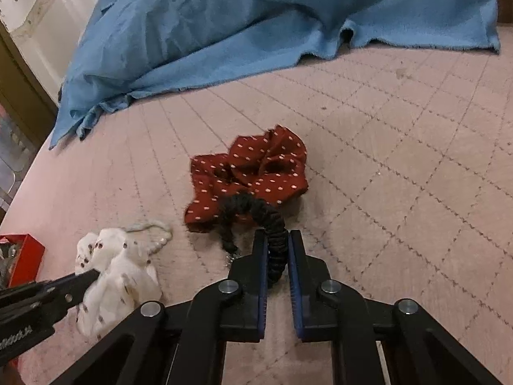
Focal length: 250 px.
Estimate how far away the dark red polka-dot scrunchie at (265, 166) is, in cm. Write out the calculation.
Physical size ≈ 8.0 cm
Edge pixels: (194, 194), (306, 153)
Size in pixels = sqrt((306 - 194)^2 + (194 - 153)^2) = 119 px
Depth = focal length * physical size / size in pixels = 250 * 8.0 / 119 = 16.8 cm
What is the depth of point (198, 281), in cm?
15.2
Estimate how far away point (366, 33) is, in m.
0.278
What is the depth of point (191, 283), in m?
0.152
